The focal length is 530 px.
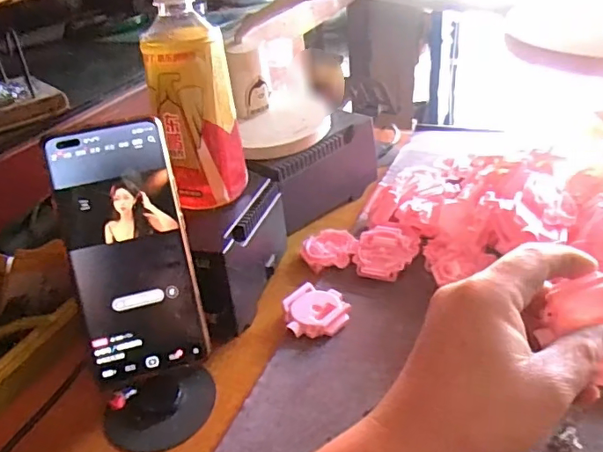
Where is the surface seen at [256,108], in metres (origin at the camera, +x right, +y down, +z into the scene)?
(-0.051, -0.132, 0.584)

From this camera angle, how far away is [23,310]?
1.563 feet

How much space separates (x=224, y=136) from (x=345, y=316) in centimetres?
17.8

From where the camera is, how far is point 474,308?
0.812 ft

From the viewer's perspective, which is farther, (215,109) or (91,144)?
(215,109)

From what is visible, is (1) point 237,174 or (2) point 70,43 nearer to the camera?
(1) point 237,174

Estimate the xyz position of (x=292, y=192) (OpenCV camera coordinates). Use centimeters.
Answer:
(-1.2, -4.3, 66.0)

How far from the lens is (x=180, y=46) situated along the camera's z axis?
1.294 ft

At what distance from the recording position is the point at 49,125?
1.359 ft

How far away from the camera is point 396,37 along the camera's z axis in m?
1.057

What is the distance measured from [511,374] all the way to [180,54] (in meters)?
0.311

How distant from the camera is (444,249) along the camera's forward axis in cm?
48.0

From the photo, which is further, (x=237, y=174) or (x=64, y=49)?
(x=64, y=49)

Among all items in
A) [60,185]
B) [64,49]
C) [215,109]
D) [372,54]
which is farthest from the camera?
[372,54]

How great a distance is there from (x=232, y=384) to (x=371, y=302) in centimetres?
14.0

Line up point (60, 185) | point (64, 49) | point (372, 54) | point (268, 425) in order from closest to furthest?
1. point (60, 185)
2. point (268, 425)
3. point (64, 49)
4. point (372, 54)

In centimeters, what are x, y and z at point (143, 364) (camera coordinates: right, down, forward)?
(-10.3, 9.0, 33.9)

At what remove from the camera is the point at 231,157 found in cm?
44.6

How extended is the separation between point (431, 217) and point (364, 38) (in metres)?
0.684

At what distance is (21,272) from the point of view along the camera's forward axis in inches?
17.92

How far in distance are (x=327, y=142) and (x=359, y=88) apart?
0.627 meters

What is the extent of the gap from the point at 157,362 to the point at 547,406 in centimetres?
22.8

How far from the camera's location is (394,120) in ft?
3.782
